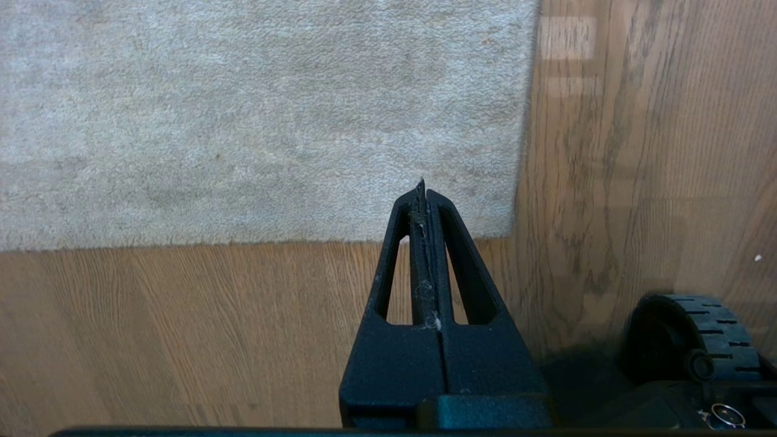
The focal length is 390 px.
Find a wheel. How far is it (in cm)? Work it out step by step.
Location: (686, 328)
Edges: (624, 339), (750, 337)
Size in the image = √((750 - 624)² + (339 - 337)²) = 126 px
True size ≈ 14.8 cm
Distance from the camera = focal length · true size / size in the image = 390 · 14.8 / 126 = 45.8 cm
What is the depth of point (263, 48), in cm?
40.0
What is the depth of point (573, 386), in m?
0.495
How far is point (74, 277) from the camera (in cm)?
54.4
